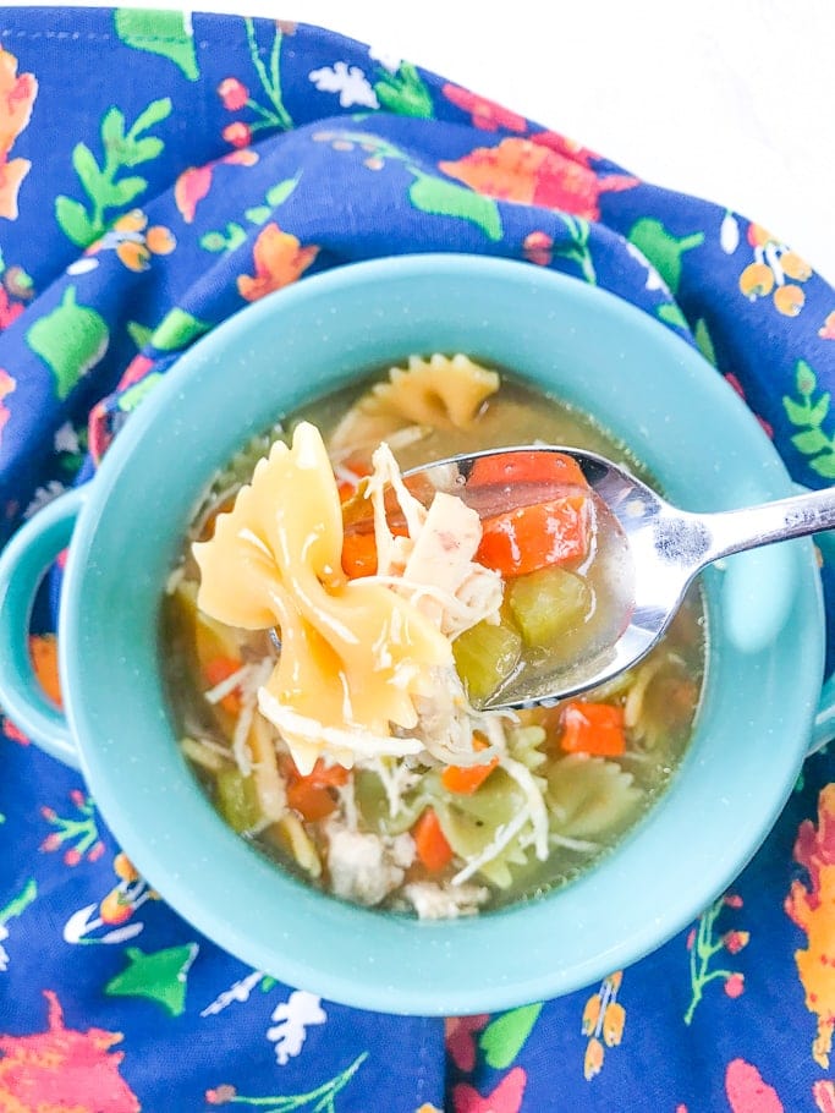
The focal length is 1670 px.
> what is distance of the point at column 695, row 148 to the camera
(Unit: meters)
0.339 m
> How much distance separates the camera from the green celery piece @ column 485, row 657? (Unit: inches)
11.6 in
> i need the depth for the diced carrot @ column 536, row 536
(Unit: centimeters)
30.0 cm
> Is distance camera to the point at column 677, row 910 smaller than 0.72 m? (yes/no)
Yes
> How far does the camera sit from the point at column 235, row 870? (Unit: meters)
0.310 m
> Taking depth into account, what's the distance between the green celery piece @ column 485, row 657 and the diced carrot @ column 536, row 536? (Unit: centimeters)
2.4 cm
